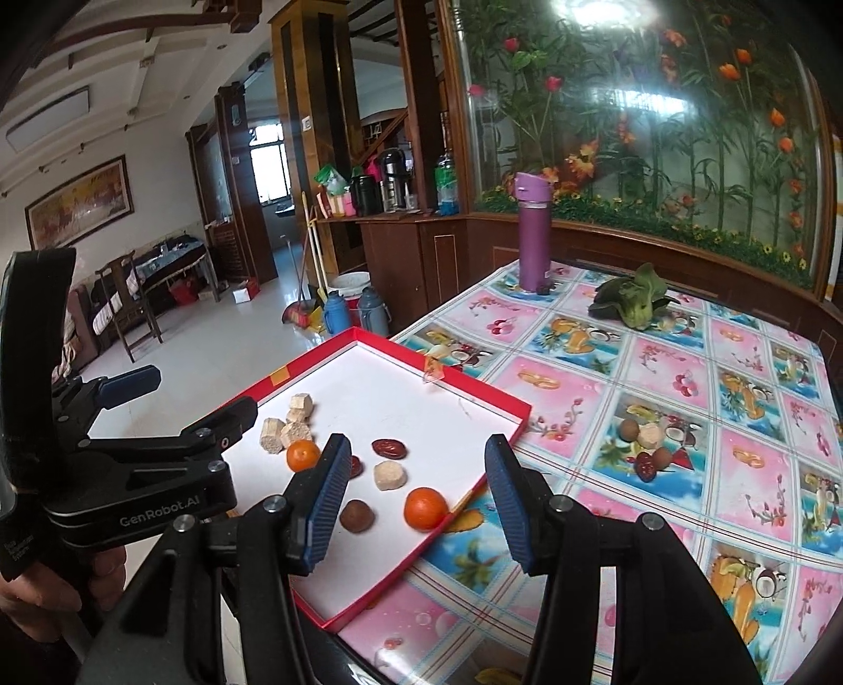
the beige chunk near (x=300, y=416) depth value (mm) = 314
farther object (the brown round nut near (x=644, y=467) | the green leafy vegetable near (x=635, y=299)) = green leafy vegetable
